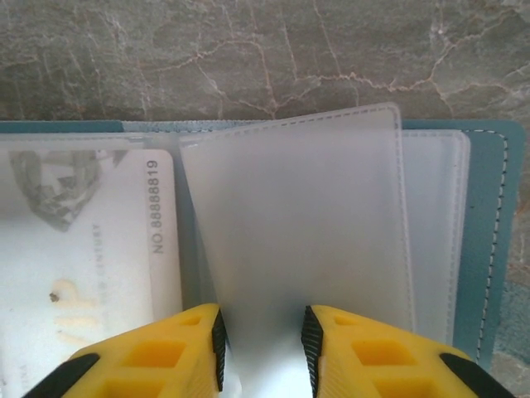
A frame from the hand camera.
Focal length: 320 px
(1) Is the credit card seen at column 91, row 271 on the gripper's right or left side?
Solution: Relative to my fingers, the credit card seen at column 91, row 271 is on my left.
